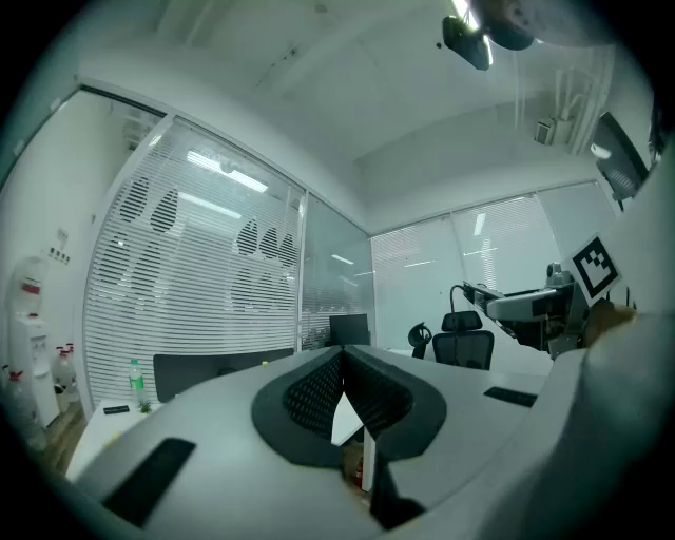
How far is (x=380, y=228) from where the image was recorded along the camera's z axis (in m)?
2.176

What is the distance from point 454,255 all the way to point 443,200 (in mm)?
727

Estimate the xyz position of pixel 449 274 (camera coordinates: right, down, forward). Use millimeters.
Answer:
(1255, 64, 1574)

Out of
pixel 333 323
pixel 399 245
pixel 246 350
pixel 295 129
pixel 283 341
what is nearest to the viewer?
pixel 246 350

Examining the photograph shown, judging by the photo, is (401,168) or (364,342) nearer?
(364,342)

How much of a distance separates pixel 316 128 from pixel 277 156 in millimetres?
1039

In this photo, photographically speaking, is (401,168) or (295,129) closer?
(295,129)

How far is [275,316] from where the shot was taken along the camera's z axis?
1011 millimetres

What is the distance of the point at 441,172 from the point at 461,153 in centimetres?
46.1

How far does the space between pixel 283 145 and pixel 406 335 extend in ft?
7.928

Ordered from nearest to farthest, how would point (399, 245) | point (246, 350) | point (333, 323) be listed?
point (246, 350)
point (333, 323)
point (399, 245)

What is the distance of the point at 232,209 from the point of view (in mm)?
867

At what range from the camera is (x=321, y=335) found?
1.285 metres

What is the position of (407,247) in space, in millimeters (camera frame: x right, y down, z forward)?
(895, -281, 1939)

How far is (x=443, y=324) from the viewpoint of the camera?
119.3cm

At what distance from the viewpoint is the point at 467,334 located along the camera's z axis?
1035 millimetres

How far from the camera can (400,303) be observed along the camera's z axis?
1864 mm

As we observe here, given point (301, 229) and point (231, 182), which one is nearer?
point (231, 182)

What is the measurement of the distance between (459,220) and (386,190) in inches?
44.37

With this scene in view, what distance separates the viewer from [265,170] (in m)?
1.072

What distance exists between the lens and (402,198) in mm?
2042

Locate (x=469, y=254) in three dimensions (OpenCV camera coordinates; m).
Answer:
(1.464, -0.160, 1.469)

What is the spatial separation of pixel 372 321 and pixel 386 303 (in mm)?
291
